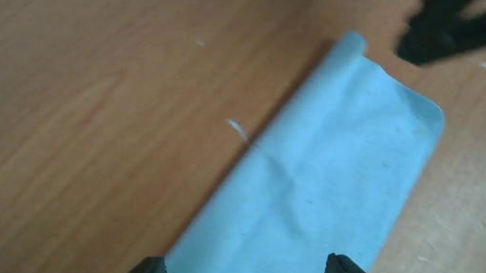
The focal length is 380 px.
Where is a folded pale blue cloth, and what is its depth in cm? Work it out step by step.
Location: (315, 199)
Edge pixels: (246, 153), (379, 252)
Apparent span = sqrt((379 - 246)**2 + (252 - 153)**2) = 166 px
Physical span ~ 7.0 cm
Distance = focal length * physical span / apparent span = 380 * 7.0 / 166 = 16.0 cm
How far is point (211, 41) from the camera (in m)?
0.170
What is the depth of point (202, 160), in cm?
15.8
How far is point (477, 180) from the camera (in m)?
0.172
